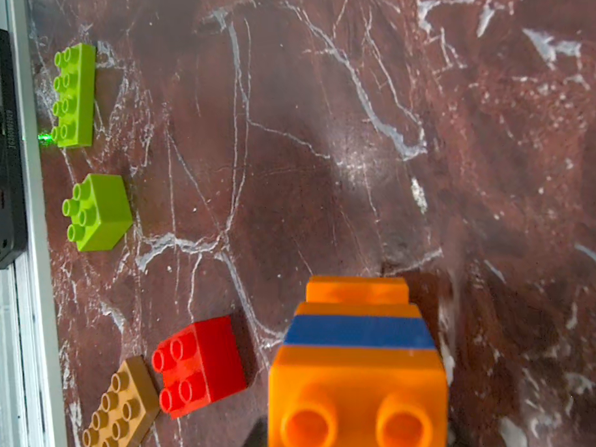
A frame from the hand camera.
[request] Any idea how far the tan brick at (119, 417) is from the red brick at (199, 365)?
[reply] around 10 cm
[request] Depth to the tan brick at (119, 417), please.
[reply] around 24 cm
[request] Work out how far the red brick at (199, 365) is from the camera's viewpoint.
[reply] around 19 cm
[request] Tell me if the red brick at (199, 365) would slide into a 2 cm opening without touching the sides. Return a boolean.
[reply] false
